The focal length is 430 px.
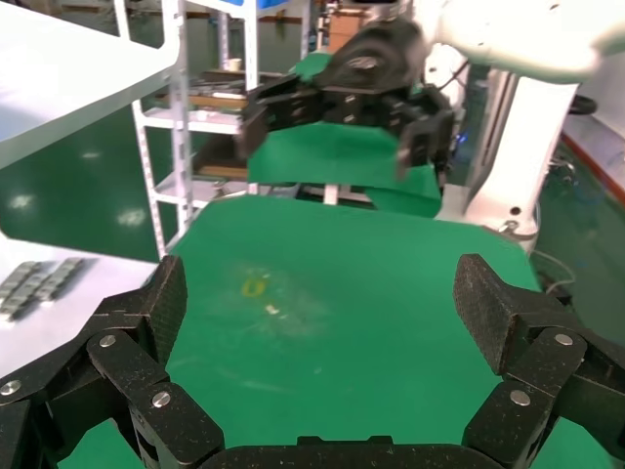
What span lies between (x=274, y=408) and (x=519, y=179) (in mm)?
1431

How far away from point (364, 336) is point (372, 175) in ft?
3.069

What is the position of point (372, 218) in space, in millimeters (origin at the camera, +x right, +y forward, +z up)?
(114, 829, 31)

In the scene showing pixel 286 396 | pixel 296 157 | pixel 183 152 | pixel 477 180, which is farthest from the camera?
pixel 477 180

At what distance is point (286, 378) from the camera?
485 mm

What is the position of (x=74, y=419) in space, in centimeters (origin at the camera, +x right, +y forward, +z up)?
(-5.6, 9.6, -4.4)

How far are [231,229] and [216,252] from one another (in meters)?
0.077

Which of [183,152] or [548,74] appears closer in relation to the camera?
[548,74]

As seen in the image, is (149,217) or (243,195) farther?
(149,217)

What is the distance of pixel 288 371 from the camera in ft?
1.622

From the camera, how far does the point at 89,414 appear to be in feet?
0.323

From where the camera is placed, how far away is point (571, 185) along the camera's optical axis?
297.1 cm

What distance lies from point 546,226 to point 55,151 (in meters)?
3.080

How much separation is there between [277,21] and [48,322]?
5180 mm

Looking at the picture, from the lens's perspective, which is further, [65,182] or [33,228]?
[65,182]

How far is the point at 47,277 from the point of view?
72.3cm

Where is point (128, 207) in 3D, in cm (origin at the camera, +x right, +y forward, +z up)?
(-98.2, 221.0, 14.3)

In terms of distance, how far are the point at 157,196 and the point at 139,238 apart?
40.9 cm

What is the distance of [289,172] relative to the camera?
142.7cm

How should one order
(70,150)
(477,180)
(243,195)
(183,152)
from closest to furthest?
(183,152) → (243,195) → (477,180) → (70,150)

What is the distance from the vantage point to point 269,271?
2.149 ft

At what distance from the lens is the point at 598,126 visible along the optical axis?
3069 millimetres

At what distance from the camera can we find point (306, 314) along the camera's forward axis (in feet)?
1.908
